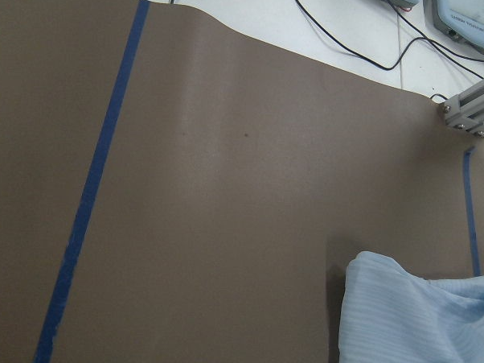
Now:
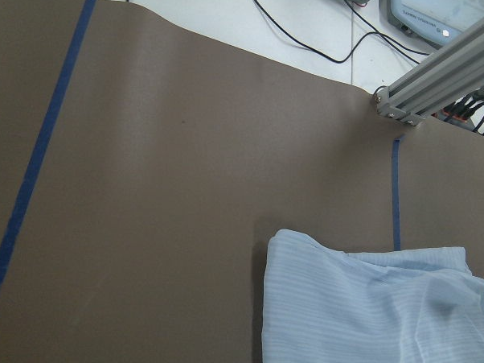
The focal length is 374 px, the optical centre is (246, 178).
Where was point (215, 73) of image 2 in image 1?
[276, 81]
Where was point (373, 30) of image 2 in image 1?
[420, 35]
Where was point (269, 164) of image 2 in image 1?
[338, 181]
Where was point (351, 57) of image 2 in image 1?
[400, 64]
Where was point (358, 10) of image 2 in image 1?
[404, 14]
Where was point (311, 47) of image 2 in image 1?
[359, 54]
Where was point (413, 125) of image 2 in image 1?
[483, 137]
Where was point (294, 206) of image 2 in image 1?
[367, 227]
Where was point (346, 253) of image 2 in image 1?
[428, 281]
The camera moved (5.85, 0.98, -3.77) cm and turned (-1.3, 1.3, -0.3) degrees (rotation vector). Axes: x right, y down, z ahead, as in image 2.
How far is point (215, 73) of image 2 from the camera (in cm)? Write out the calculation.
In image 1: (276, 81)
Lens distortion: small
Without the rotation = (276, 81) rotated by (1.3, -1.3, 0.3) degrees = (268, 72)
Disparity in x = 268 - 215 = 53 px
Pixels from centre = 268 - 246 = 22 px
Depth = (focal length * move right - pixels from centre * move ahead) / disparity = (374 * 5.85 - 22 * (-3.77)) / 53 = (2187.9 - (-82.94)) / 53 = 2270.84 / 53 = 42.8 cm
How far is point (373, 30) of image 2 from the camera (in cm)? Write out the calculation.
In image 1: (420, 35)
Lens distortion: small
Without the rotation = (420, 35) rotated by (1.3, -1.3, 0.3) degrees = (412, 28)
Disparity in x = 412 - 373 = 39 px
Pixels from centre = 412 - 246 = 166 px
Depth = (focal length * move right - pixels from centre * move ahead) / disparity = (374 * 5.85 - 166 * (-3.77)) / 39 = (2187.9 - (-625.82)) / 39 = 2813.72 / 39 = 72.1 cm
